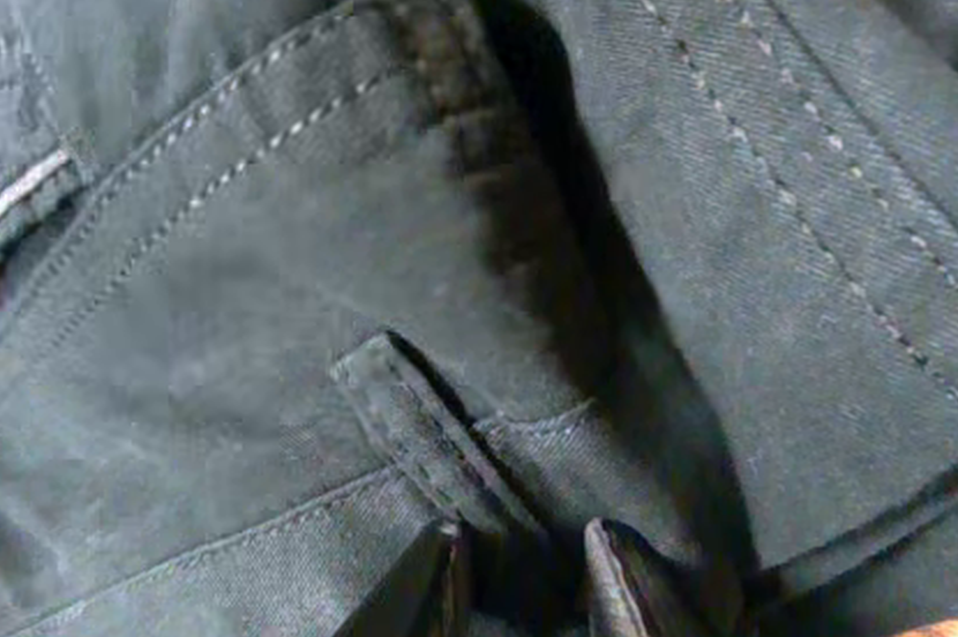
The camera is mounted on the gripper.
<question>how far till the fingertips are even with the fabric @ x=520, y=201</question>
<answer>0.6 in</answer>
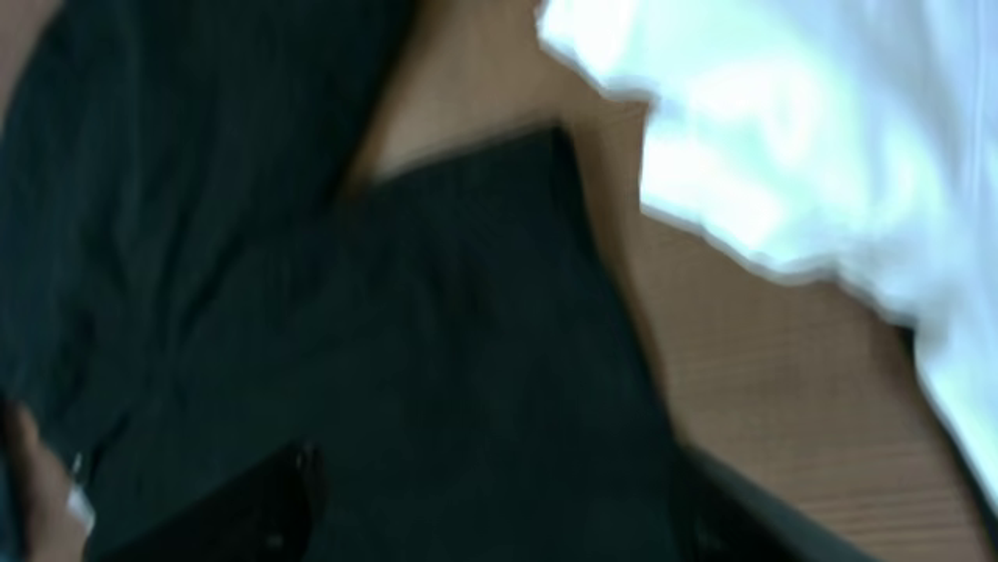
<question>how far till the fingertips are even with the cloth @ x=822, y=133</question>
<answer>3.8 in</answer>
